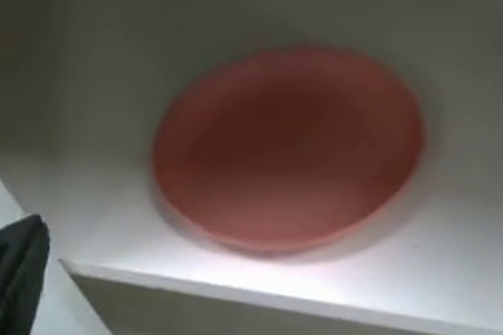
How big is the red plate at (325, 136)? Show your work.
True size ≈ 15.5 cm
Edges: (160, 192), (418, 106)
Apparent size = √((418 - 160)² + (192 - 106)²) = 272 px
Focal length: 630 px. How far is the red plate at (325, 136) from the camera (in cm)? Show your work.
Depth = focal length × true size / apparent size = 630 × 15.5 / 272 = 35.9 cm
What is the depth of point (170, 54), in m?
0.445
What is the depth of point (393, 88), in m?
0.362
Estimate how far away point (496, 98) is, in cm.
36.8
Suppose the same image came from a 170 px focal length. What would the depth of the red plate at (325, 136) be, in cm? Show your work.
Depth = focal length × true size / apparent size = 170 × 15.5 / 272 = 9.7 cm
